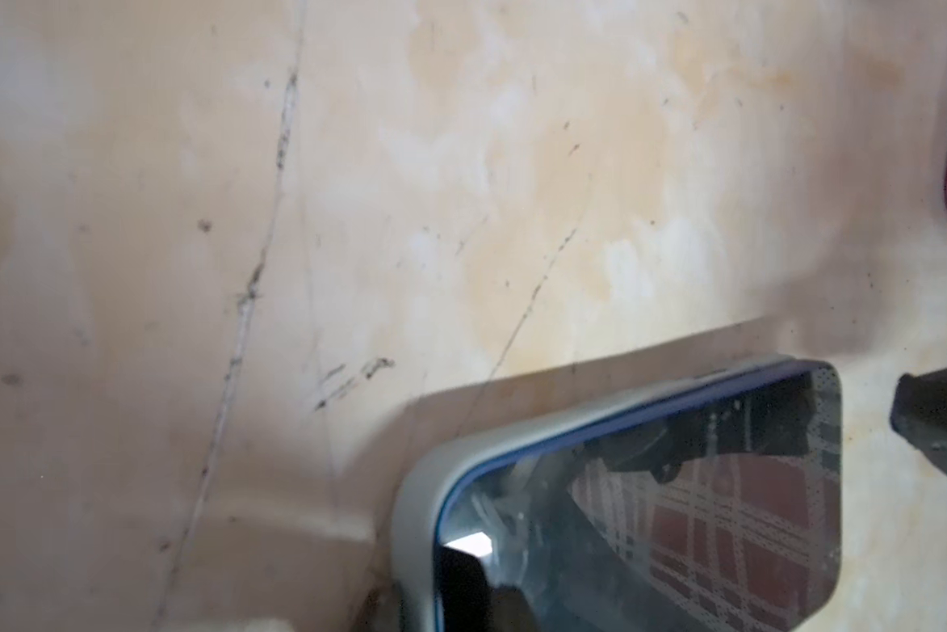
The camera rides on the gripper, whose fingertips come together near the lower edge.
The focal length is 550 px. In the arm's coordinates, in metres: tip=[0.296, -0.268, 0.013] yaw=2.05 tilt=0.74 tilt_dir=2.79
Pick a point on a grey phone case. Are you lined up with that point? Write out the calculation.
Grey phone case: at (412, 585)
Where the gripper would land if lowered vertically: (437, 625)
Offset right in the image ≈ -0.005 m
Offset up in the image ≈ 0.007 m
Image right, in the arm's axes = (cos(yaw), sin(yaw)) = (cos(2.05), sin(2.05)) = (-0.461, 0.887)
Image up, in the arm's axes = (-sin(yaw), cos(yaw)) = (-0.887, -0.461)
Move = offset right * image right + offset up * image up = -0.005 * (-0.461, 0.887) + 0.007 * (-0.887, -0.461) = (-0.004, -0.008) m
Goal = tip + move = (0.296, -0.268) + (-0.004, -0.008) = (0.292, -0.276) m
Distance to move = sqrt((-0.004)^2 + (-0.008)^2) = 0.009 m
Lined up (within 0.02 m)? 0.009 < 0.02, so yes
